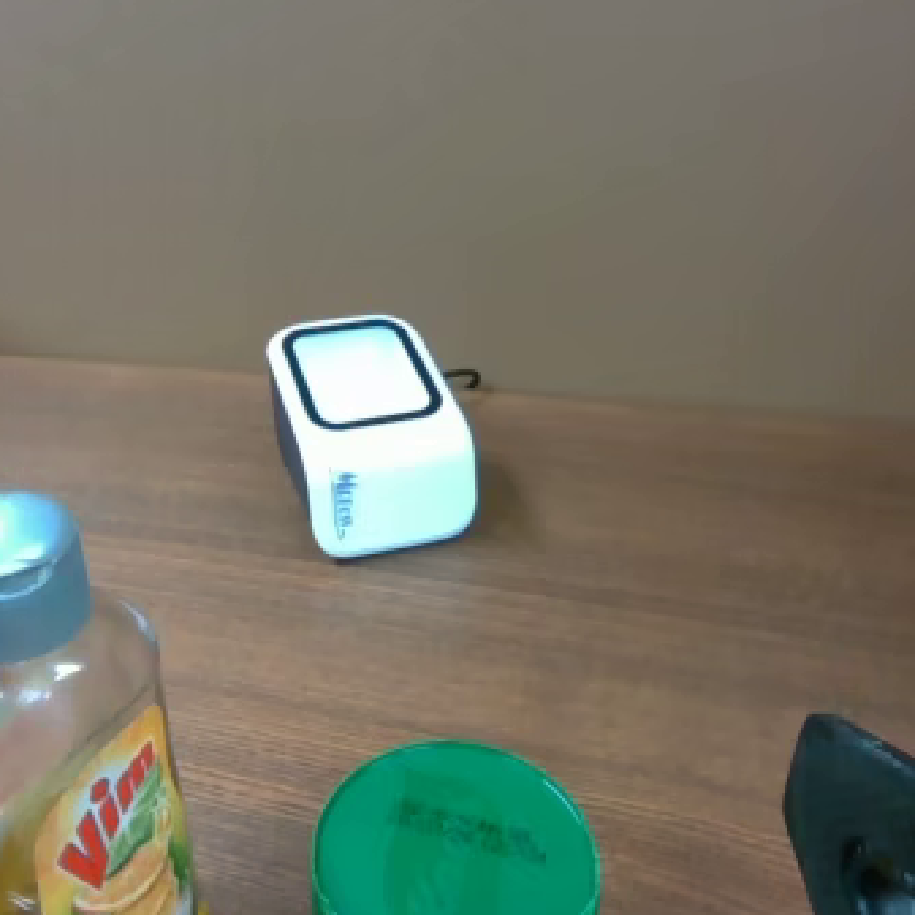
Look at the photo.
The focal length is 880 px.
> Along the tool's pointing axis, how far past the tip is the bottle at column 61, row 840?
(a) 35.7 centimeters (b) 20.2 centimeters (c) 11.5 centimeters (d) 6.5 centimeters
(d)
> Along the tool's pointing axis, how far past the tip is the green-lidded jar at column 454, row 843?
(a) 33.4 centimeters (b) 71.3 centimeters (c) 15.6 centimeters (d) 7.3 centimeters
(d)
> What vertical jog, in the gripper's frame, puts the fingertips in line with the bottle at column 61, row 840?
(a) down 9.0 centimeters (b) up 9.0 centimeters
(a)
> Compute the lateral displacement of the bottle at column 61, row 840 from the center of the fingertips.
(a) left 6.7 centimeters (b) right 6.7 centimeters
(a)
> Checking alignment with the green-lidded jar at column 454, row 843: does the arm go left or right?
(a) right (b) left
(a)
